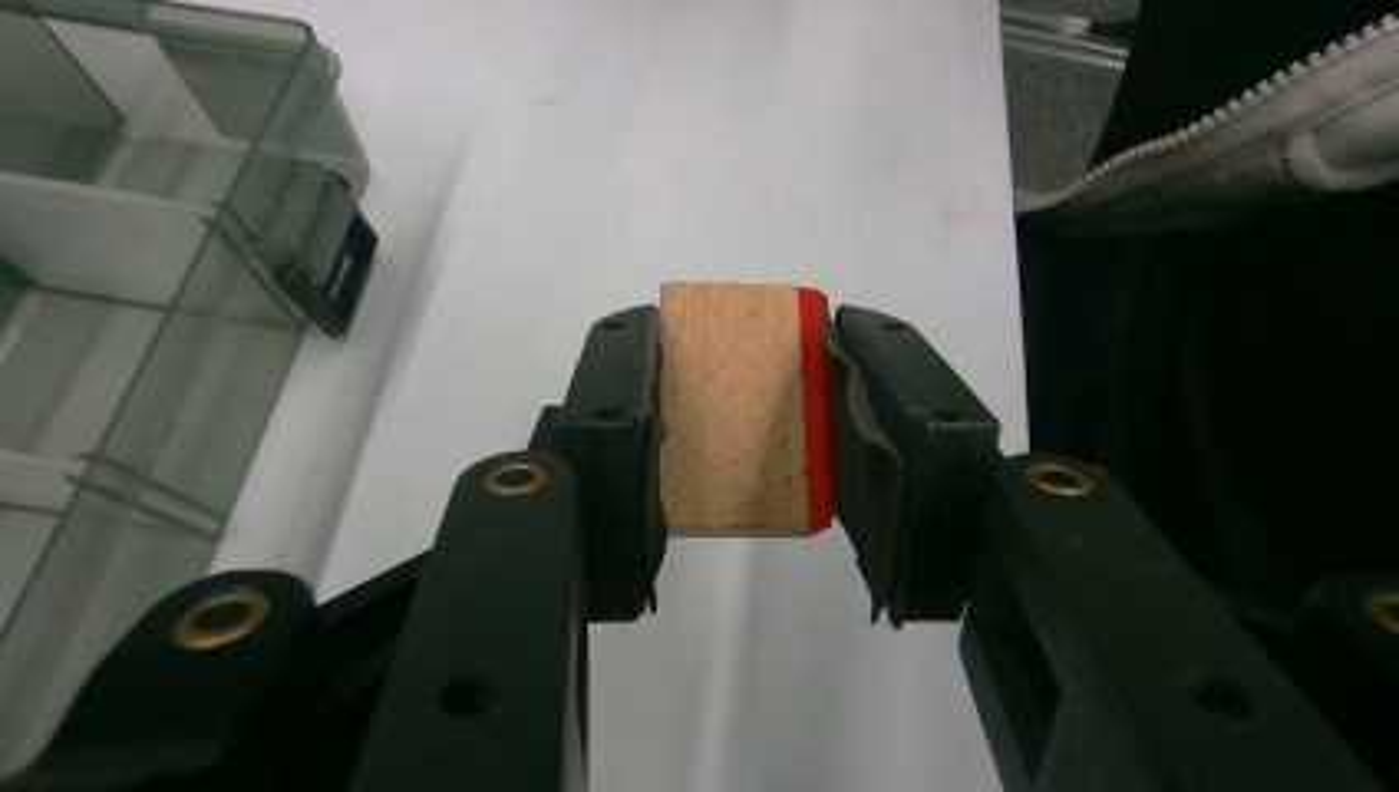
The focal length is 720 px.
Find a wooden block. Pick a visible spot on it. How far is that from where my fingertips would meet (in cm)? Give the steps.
Where the fingertips would meet: pixel (763, 409), depth ≈ 11.2 cm
Wooden block: pixel (744, 381), depth ≈ 9.4 cm
Forward = object depth - fingertip depth = 9.4 - 11.2 = -1.8 cm
Right of the fingertips ≈ -0.4 cm
Down from the fingertips ≈ -0.4 cm
Distance = √(forward² + right² + down²) = √((-1.8)² + (-0.4)² + (-0.4)²) = 1.9 cm
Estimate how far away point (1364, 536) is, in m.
0.173
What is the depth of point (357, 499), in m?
0.151
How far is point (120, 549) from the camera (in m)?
0.114
